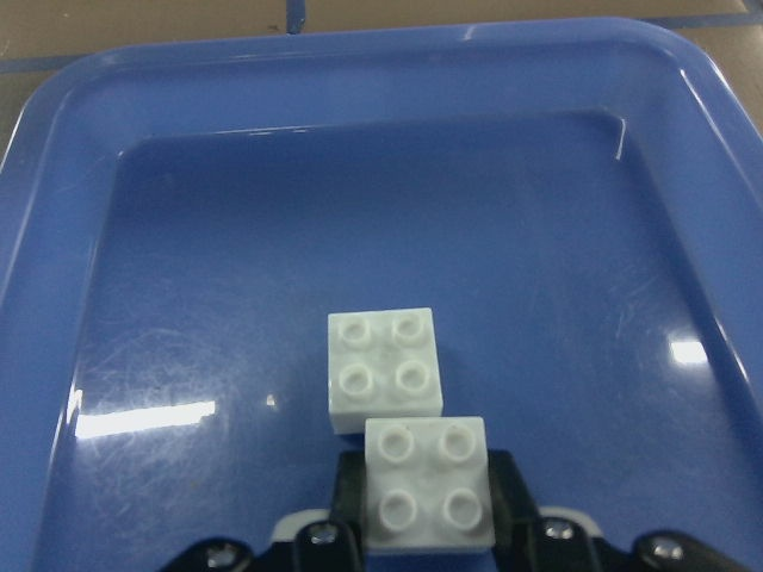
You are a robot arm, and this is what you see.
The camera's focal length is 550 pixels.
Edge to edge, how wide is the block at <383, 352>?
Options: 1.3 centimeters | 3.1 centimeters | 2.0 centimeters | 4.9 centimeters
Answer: 3.1 centimeters
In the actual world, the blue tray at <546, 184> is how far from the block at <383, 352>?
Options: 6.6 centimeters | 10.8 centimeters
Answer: 10.8 centimeters
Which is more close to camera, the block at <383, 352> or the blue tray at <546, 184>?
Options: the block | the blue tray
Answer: the block
